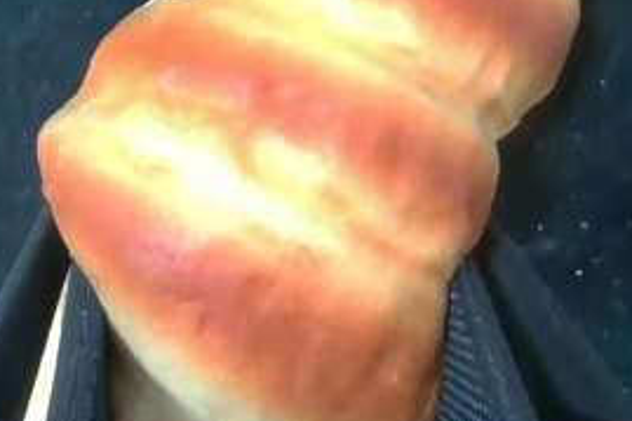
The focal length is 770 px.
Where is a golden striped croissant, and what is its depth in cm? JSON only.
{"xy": [269, 142], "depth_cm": 9.0}
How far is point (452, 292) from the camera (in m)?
0.097
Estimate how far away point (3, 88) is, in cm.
13.1
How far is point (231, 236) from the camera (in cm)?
8.9
